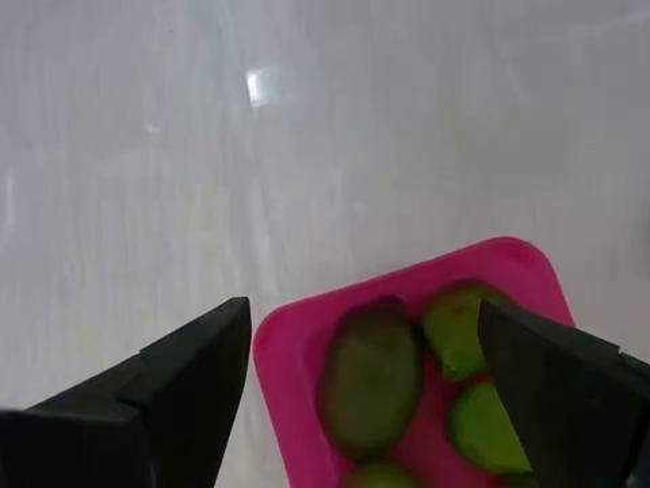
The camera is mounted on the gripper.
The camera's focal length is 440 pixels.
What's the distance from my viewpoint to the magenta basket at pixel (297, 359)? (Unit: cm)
approx. 18.9 cm

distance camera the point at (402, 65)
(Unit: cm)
approx. 26.7 cm

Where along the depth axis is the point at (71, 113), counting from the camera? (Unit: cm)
approx. 27.9 cm

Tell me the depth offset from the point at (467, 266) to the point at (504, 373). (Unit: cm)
approx. -9.9 cm

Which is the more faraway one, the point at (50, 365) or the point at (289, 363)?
the point at (50, 365)

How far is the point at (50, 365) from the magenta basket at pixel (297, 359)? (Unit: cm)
approx. 15.8 cm

